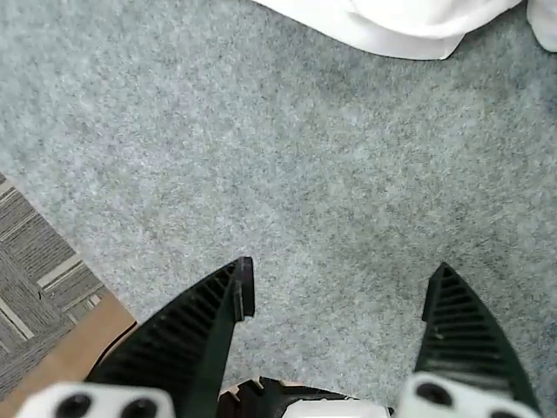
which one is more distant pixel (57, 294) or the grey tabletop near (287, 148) pixel (57, 294)
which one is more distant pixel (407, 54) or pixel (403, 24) pixel (407, 54)
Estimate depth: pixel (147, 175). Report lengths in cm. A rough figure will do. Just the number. 20
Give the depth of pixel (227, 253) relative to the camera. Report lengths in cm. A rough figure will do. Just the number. 21
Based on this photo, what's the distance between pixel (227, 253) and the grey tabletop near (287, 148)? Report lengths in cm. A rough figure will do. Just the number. 7
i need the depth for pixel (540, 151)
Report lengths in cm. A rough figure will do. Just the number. 19
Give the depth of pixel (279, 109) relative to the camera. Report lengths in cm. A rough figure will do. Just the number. 19
